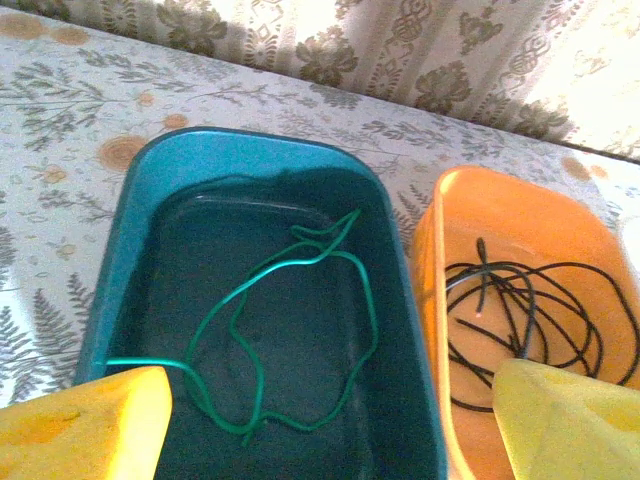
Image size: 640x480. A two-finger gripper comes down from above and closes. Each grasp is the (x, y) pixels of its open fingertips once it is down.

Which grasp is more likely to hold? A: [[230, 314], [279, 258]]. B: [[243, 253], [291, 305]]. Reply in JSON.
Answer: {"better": "B", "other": "finger_hits_object"}

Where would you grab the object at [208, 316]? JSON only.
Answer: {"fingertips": [[247, 267], [270, 303]]}

